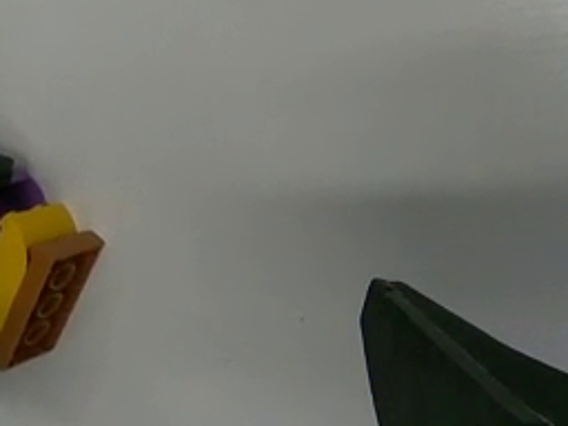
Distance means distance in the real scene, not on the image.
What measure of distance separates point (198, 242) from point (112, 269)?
0.05 metres

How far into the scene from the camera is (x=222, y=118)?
1.044 feet

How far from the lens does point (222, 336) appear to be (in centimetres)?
33.6

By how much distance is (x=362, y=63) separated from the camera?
29.0 centimetres

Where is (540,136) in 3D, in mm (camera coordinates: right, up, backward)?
(75, 23, -268)

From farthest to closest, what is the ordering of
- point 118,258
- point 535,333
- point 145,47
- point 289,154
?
point 118,258, point 145,47, point 289,154, point 535,333

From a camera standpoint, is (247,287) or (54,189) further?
(54,189)

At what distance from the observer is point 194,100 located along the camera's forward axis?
32.3cm

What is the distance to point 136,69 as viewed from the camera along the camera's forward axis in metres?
0.33

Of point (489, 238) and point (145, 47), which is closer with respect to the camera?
point (489, 238)

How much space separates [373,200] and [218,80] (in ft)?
0.23

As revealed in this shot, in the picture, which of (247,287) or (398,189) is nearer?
(398,189)

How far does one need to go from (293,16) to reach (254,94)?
3.1 centimetres

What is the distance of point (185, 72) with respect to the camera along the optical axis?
32.3 centimetres

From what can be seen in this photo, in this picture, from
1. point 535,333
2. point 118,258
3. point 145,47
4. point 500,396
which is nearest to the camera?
point 500,396

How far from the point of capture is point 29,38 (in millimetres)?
356

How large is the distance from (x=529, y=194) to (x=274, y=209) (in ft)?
0.29

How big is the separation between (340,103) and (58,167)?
0.13 meters

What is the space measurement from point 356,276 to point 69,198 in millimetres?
130

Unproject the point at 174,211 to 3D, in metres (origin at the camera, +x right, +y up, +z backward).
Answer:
(-0.043, 0.001, -0.336)

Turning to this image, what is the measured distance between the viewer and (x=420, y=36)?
279 millimetres

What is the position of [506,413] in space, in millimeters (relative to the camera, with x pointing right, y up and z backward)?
(23, -21, -95)

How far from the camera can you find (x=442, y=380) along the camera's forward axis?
115mm
